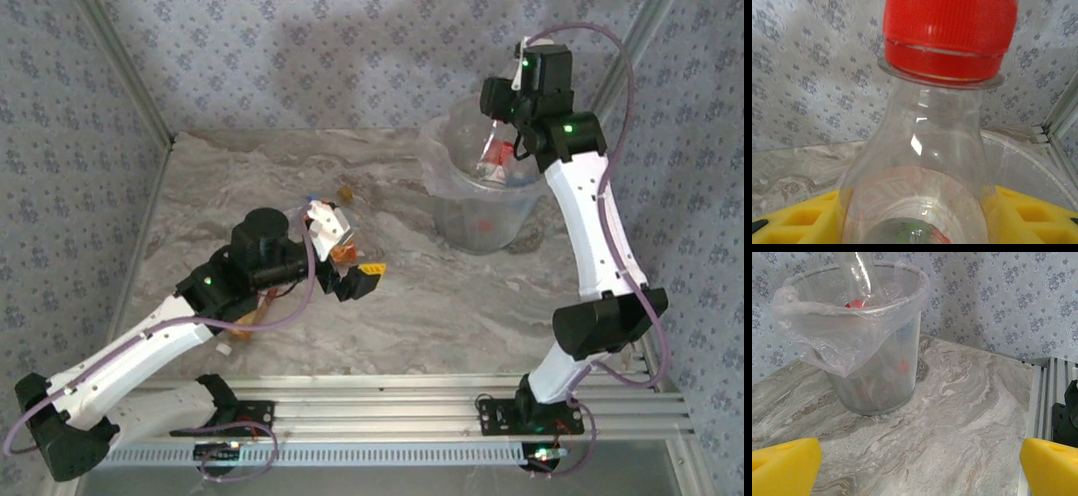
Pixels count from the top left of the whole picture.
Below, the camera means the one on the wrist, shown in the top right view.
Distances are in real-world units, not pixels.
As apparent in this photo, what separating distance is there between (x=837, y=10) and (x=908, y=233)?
0.347 meters

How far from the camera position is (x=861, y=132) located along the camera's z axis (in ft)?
1.865

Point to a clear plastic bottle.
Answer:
(925,168)

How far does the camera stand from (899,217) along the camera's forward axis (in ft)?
0.235

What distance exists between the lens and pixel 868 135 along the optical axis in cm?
58.1

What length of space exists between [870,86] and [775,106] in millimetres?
241

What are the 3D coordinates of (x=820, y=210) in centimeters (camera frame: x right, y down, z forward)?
(-3.4, 3.2, 7.0)

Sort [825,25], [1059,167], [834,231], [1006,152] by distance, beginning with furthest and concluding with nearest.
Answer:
[1059,167]
[825,25]
[1006,152]
[834,231]

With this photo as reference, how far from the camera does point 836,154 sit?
577 mm

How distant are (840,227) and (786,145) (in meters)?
0.649

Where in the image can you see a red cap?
(950, 30)

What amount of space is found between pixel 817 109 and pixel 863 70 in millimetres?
175

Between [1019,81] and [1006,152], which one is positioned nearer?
[1006,152]

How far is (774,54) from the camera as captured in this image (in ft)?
1.197

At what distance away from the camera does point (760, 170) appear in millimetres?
572

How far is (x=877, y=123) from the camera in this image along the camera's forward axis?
53.9 centimetres

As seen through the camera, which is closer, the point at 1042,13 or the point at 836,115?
the point at 1042,13

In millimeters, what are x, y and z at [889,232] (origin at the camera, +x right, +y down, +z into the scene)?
(-9, 40, 71)

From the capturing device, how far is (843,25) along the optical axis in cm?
33.1
